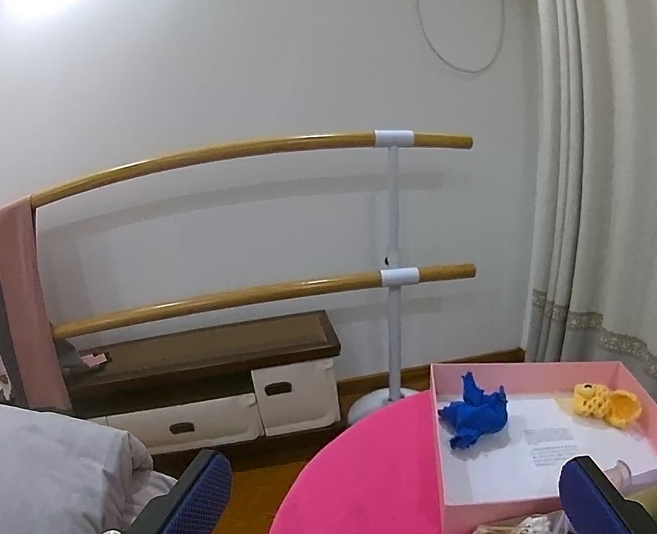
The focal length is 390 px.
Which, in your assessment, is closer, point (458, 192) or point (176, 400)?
point (176, 400)

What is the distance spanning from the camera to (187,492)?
86 mm

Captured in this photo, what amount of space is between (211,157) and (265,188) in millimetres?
371

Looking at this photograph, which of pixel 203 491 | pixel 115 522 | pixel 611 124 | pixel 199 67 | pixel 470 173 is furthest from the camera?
pixel 470 173

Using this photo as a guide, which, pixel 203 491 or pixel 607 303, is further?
pixel 607 303

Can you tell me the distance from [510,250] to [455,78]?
89.5 cm

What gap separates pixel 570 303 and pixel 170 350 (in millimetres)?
1643

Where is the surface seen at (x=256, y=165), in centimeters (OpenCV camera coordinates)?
(-29.5, -40.9, 155.8)

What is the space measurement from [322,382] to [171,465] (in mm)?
755

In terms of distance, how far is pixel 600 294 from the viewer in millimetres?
1342

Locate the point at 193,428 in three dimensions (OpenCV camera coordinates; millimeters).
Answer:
(-541, 589, 1396)

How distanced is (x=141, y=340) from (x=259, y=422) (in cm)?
65.3

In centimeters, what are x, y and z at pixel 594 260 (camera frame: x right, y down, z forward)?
(103.6, -6.7, 133.9)

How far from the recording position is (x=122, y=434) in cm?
62.0

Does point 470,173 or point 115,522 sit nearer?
point 115,522

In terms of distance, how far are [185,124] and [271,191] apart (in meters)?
0.463

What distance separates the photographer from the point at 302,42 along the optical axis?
56.93 inches

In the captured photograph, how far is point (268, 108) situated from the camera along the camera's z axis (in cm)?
150.4

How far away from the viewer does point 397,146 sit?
1338 mm

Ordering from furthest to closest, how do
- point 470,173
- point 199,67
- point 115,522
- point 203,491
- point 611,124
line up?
point 470,173, point 199,67, point 611,124, point 115,522, point 203,491

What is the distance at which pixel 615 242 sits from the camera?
1.206m

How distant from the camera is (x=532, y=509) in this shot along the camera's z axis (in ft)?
0.934

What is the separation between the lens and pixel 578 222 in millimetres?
1378
